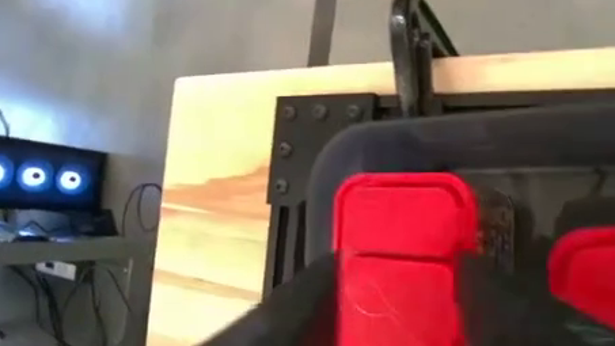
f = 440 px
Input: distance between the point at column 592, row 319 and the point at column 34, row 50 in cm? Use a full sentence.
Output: Going straight from the point at column 592, row 319 to the point at column 34, row 50 covers 262.8 cm.
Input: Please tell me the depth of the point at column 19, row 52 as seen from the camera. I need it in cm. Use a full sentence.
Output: The point at column 19, row 52 lies at roughly 233.2 cm from the camera.
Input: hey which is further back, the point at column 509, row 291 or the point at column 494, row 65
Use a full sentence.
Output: Depth comparison of the point at column 509, row 291 and the point at column 494, row 65: the farther is the point at column 494, row 65.
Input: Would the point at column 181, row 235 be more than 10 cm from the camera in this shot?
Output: yes
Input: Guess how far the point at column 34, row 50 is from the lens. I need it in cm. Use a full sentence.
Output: Relative to the camera, the point at column 34, row 50 sits at a depth of 225.5 cm.
